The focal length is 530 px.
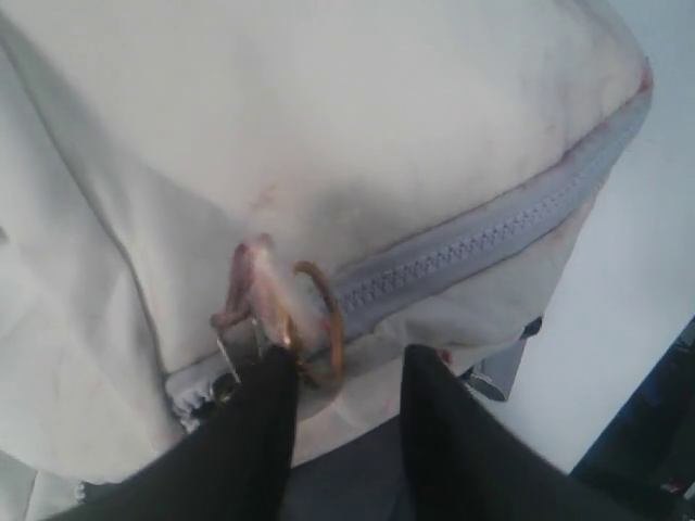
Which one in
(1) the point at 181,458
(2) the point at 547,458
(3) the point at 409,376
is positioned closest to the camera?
(1) the point at 181,458

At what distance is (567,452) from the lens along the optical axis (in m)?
0.347

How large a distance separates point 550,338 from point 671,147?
19.5 cm

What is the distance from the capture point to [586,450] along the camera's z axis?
0.355 m

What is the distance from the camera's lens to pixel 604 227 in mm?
383

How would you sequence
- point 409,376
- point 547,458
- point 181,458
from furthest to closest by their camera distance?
point 547,458 → point 409,376 → point 181,458

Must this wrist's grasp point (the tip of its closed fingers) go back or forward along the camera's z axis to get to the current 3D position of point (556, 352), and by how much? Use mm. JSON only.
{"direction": "forward", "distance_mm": 233}

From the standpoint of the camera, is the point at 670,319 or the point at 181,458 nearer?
the point at 181,458

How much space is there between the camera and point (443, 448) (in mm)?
84

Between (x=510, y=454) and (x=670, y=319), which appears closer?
(x=510, y=454)

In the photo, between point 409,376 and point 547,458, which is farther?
point 547,458

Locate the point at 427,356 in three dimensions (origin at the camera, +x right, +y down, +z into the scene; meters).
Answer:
(0.017, 0.025, 0.109)

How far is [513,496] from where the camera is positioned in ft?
0.215

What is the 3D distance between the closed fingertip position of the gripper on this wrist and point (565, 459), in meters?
0.288

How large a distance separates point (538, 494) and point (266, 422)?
0.131 feet

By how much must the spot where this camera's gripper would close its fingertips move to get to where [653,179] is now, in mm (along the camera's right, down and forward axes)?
(231, -75, 289)

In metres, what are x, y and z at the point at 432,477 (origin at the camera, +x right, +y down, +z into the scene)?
(0.015, 0.040, 0.090)

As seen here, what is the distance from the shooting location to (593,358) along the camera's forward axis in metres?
0.366

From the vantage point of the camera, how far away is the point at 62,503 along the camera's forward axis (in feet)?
0.701

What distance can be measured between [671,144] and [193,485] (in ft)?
1.512

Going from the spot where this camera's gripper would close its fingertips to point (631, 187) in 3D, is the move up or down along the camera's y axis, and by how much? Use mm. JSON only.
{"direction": "up", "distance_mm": 68}

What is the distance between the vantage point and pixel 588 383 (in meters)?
0.361

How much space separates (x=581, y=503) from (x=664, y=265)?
0.400 metres

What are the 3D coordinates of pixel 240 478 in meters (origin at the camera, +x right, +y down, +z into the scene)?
(-0.013, 0.031, 0.068)

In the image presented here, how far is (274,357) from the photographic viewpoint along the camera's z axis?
10.6 centimetres

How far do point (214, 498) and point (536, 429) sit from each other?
32.1cm

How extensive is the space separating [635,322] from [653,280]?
0.123 ft
